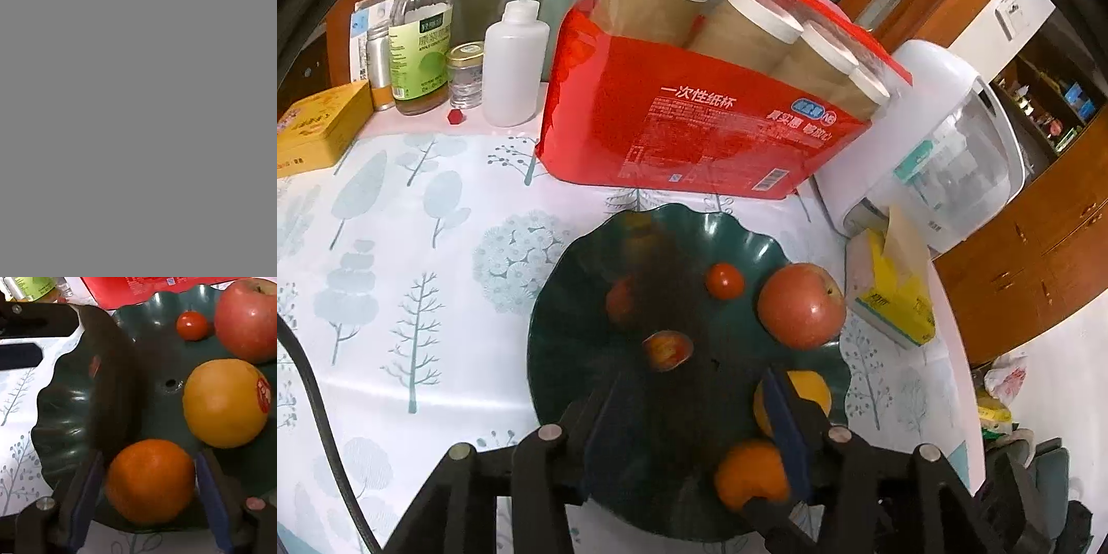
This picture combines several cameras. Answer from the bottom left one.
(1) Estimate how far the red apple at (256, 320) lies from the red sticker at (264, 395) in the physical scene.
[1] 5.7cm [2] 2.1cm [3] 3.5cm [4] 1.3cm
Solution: [1] 5.7cm
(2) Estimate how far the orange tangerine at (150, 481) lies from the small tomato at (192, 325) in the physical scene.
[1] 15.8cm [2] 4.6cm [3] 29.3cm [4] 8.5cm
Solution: [1] 15.8cm
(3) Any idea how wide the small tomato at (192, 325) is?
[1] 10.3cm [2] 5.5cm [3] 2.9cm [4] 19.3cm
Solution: [3] 2.9cm
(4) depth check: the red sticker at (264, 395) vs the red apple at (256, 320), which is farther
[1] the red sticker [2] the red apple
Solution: [2] the red apple
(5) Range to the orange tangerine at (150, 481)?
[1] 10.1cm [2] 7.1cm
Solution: [1] 10.1cm
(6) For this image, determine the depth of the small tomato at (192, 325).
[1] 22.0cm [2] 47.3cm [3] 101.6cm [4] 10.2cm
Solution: [1] 22.0cm
